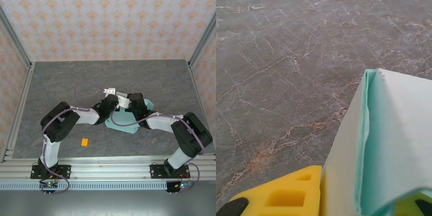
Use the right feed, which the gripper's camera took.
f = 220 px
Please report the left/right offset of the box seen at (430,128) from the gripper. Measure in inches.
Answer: 1.5 inches right.
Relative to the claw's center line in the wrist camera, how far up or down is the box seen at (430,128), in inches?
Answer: 1.0 inches up.
